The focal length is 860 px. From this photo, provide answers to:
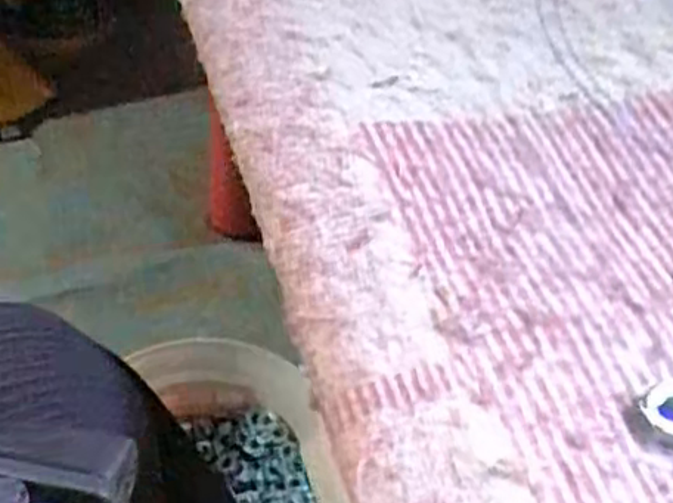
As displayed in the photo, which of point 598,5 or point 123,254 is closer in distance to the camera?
point 598,5

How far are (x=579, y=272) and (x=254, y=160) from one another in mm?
112

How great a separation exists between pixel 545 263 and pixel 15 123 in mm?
734

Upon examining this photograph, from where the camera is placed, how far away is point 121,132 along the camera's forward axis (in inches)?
36.05

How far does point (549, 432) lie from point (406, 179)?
94mm

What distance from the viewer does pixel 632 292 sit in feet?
0.903

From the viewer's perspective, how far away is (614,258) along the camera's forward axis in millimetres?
284

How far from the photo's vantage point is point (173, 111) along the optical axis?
0.941 m

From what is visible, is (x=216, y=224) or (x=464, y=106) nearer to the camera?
(x=464, y=106)

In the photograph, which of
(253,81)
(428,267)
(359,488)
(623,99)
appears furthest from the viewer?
(623,99)

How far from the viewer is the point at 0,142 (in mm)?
888

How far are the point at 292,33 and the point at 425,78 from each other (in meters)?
0.051

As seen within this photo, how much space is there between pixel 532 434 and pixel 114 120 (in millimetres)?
756

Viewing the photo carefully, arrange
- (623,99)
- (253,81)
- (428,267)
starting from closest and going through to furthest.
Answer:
(428,267), (253,81), (623,99)

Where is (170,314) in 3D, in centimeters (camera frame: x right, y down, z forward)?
(-16.3, 6.2, 83.4)

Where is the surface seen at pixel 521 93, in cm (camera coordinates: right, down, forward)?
(6.9, -5.9, 32.7)

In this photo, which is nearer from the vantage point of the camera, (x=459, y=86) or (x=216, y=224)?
(x=459, y=86)

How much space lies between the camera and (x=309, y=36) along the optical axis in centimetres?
31.7

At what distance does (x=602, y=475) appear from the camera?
23.4 centimetres

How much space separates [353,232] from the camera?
26.6cm

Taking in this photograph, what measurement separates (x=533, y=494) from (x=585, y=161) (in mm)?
136

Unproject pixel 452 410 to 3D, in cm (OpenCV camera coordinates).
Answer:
(3.1, 4.3, 23.3)

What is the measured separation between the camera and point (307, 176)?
27.9 cm
